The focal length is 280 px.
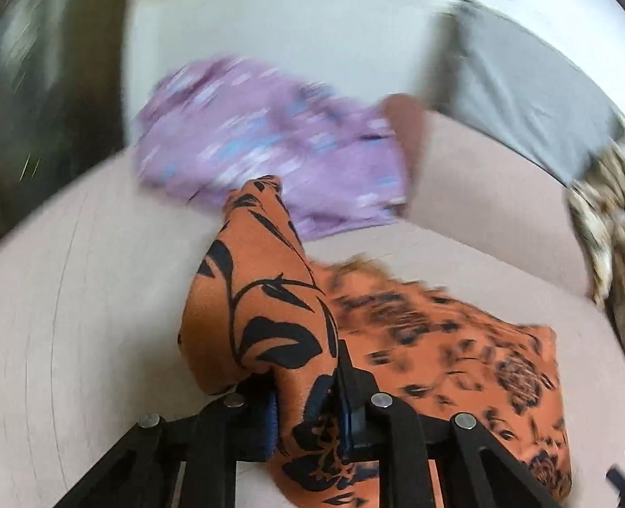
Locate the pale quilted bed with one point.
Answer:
(55, 327)

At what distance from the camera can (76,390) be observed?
14.1 centimetres

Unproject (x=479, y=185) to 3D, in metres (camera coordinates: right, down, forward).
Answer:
(0.329, -0.139, 0.466)

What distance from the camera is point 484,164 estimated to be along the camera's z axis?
463mm

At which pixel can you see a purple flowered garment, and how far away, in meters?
[268, 145], 0.356 meters

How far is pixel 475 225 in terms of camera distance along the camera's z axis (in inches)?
19.42

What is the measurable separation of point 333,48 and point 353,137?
38.3 cm

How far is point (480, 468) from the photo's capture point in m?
0.04

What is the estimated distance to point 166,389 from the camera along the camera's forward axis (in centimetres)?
17.3

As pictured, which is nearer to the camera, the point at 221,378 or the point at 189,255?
the point at 221,378

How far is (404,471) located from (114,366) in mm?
226

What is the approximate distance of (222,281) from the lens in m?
0.09

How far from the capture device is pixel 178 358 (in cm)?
19.6

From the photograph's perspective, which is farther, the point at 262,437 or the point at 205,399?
the point at 205,399

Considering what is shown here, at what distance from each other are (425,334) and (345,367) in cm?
18.2

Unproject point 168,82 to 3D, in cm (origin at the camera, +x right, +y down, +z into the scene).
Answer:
(-33.5, -41.8, 50.4)

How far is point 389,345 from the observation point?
8.88 inches

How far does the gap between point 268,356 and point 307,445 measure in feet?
0.12

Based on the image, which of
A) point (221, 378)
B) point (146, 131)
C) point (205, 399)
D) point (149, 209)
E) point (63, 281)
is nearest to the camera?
point (221, 378)
